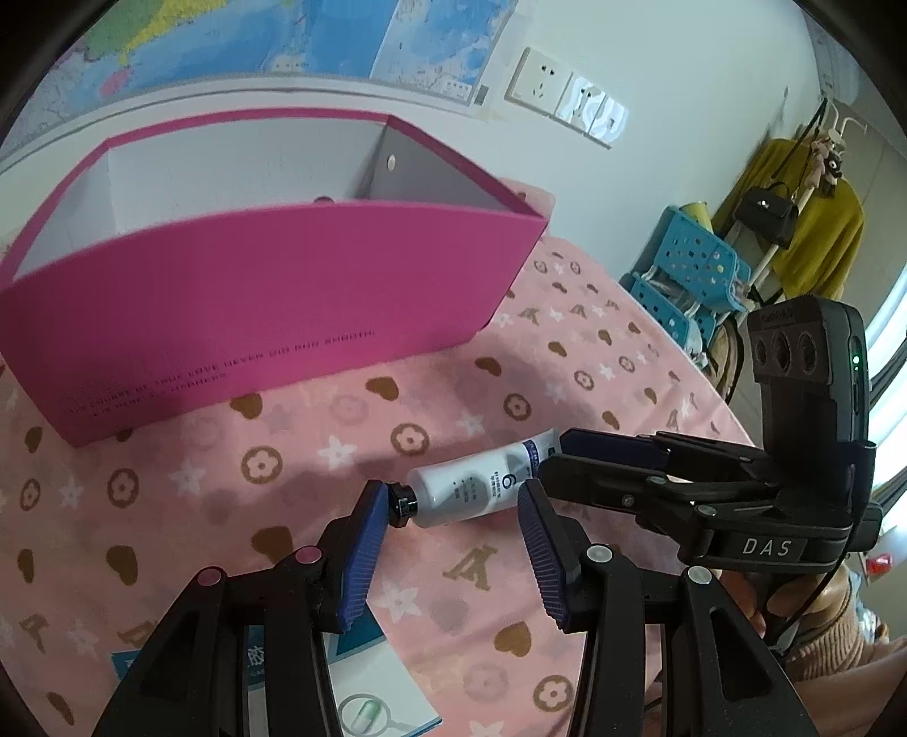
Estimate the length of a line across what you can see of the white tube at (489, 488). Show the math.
Actual span ≈ 2.4 cm
Opposite edges: (479, 453), (496, 510)
Span in the image = sqrt((496 - 479)^2 + (510 - 453)^2) = 59 px
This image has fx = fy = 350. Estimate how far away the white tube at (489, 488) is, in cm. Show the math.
Distance from the camera = focal length * actual span / span in the image = 350 * 2.4 / 59 = 14.2 cm
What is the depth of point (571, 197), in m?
0.511
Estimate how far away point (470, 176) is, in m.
0.216
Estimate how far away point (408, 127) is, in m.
0.251
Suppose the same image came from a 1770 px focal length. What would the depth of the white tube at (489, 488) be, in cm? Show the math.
Distance from the camera = focal length * actual span / span in the image = 1770 * 2.4 / 59 = 72.0 cm
